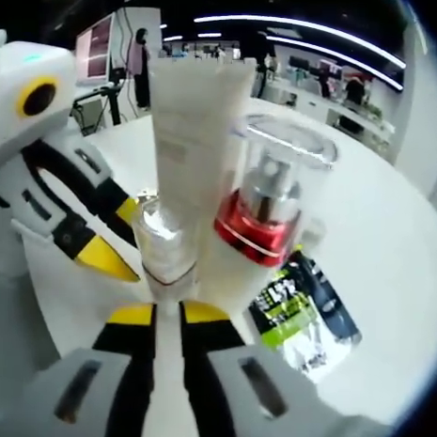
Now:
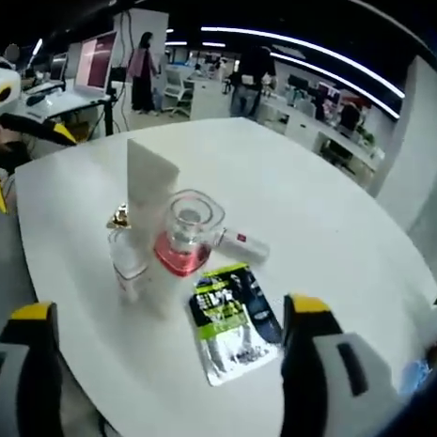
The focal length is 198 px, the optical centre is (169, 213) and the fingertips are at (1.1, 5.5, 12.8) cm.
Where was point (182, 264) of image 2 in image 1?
[268, 242]
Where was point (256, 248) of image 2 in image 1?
[312, 226]
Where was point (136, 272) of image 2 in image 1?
[182, 270]
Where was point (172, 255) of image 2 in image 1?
[250, 227]
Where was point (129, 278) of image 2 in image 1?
[168, 283]
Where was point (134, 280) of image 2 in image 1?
[176, 285]
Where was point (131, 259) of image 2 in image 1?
[174, 250]
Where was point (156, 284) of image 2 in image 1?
[210, 284]
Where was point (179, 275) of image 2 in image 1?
[260, 261]
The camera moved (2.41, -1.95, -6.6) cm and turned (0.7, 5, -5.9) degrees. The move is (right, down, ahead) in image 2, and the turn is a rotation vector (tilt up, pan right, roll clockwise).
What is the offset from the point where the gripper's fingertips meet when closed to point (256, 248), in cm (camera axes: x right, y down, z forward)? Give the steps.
Same point in image 1: (312, 226)
Lens distortion: too large to triangulate
Depth ~ 28.2 cm
Right of the camera ~ 13.3 cm
Down from the camera ~ 5.4 cm
Offset = (right, down, depth) - fingertips = (13.3, 5.4, 28.2) - (1.1, 5.5, 12.8) = (12.2, -0.1, 15.4) cm
Between the fingers? no
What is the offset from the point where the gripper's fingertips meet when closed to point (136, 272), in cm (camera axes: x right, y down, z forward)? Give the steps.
Same point in image 1: (182, 270)
Lens distortion: small
Without the rotation = (182, 270) rotated by (-0.7, -5, 5.9) degrees = (159, 273)
Shift in x = 159 - 136 = 23 px
Pixels from centre = 159 - 169 = -10 px
Depth = (focal length * move right - pixels from centre * move ahead) / shift = (198 * 2.41 - (-10) * (-6.6)) / 23 = (477.18 - 66) / 23 = 411.18 / 23 = 17.9 cm
Right of the camera ~ -3.1 cm
Down from the camera ~ 5.5 cm
Offset = (right, down, depth) - fingertips = (-3.1, 5.5, 17.9) - (1.1, 5.5, 12.8) = (-4.2, 0.0, 5.1) cm
Between the fingers? no
